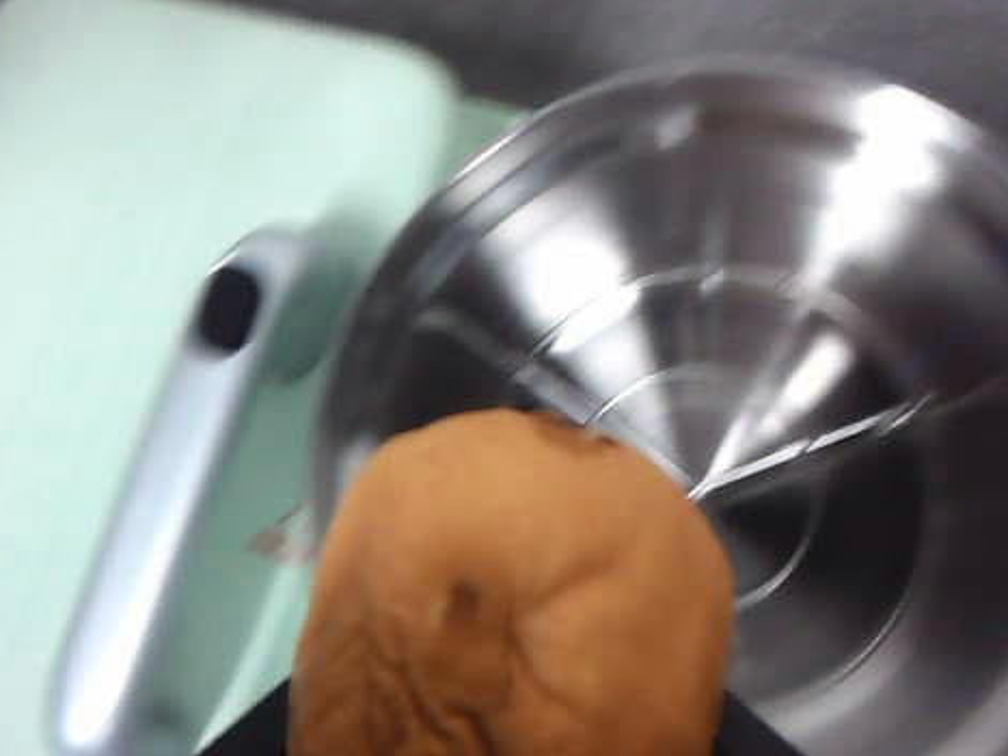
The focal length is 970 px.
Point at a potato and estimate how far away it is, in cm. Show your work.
Location: (508, 703)
Edge pixels: (291, 692), (720, 704)
Apparent span = sqrt((720 - 291)**2 + (704 - 692)**2) = 429 px
Real span ~ 4.2 cm
Distance from the camera = focal length * real span / apparent span = 970 * 4.2 / 429 = 9.5 cm
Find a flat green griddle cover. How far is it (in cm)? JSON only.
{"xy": [33, 335], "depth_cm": 27.7}
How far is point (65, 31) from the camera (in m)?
0.287
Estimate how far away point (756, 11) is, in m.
0.333
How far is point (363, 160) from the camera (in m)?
0.256
